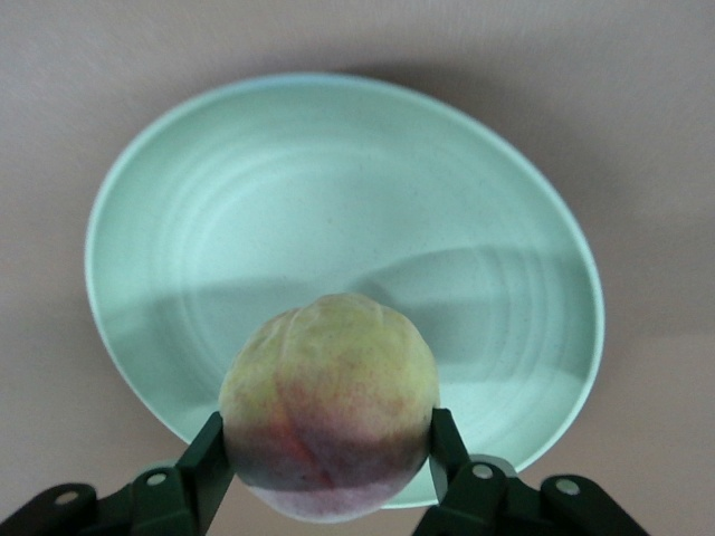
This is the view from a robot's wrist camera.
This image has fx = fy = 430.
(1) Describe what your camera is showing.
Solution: A black two-fingered gripper is holding a yellow and red peach over the edge of a pale green plate on a plain brownish surface.
(2) What depth does the camera see the surface at [694, 420] at?
Solution: Looks like 21.1 cm.
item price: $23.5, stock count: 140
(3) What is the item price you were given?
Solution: It's $23.5.
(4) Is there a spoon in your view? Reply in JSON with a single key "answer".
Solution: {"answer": "no"}
